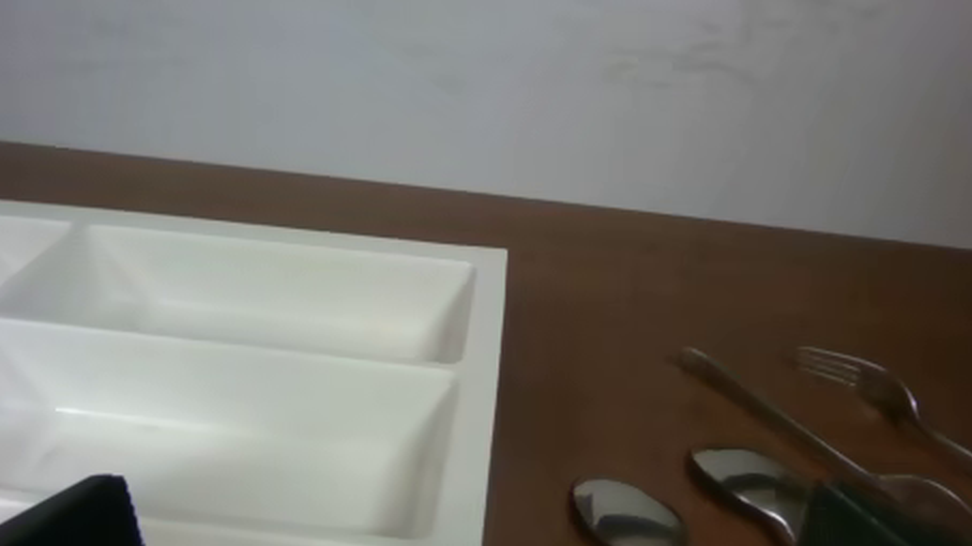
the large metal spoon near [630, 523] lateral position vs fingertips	8cm right
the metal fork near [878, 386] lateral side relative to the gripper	right
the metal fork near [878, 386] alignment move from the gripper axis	25cm right; 17cm down
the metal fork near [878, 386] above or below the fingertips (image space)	above
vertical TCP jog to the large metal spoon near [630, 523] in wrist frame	17cm down
